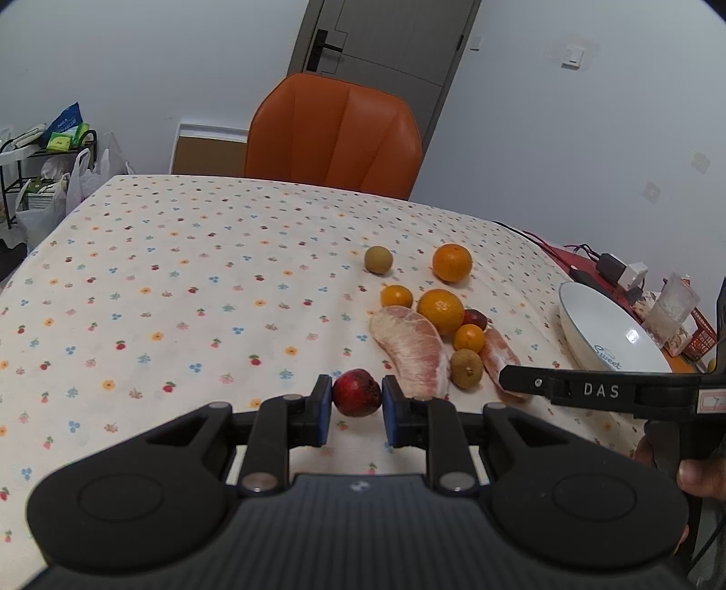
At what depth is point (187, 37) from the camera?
1.11 meters

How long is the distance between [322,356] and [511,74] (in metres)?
1.63

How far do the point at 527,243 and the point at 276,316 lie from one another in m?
0.51

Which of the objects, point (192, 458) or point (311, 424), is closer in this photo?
point (192, 458)

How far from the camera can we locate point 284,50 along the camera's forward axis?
4.352ft

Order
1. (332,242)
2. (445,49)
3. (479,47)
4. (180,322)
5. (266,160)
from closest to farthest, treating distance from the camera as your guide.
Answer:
1. (180,322)
2. (332,242)
3. (266,160)
4. (479,47)
5. (445,49)

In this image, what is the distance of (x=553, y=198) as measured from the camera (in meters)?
1.05

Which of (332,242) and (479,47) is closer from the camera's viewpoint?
(332,242)

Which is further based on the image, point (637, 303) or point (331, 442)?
point (637, 303)

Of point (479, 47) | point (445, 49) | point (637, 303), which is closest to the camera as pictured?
point (637, 303)

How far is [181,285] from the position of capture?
0.768 ft

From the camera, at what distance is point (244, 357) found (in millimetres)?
203

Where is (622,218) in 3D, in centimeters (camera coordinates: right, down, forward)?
(82.0, -26.1, 78.7)

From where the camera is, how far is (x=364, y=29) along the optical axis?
1.33 meters

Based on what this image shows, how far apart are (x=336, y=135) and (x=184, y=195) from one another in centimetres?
67.4

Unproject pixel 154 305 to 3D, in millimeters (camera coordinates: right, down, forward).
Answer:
(-145, 2, 209)

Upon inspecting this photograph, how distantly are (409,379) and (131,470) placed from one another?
182mm

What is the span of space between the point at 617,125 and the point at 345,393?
1.22 meters

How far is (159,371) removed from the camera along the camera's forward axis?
172 mm

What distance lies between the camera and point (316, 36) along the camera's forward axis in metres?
1.30

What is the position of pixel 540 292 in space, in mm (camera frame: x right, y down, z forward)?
(249, -15, 417)

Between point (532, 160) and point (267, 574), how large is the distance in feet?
4.75

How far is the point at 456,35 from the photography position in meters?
1.42
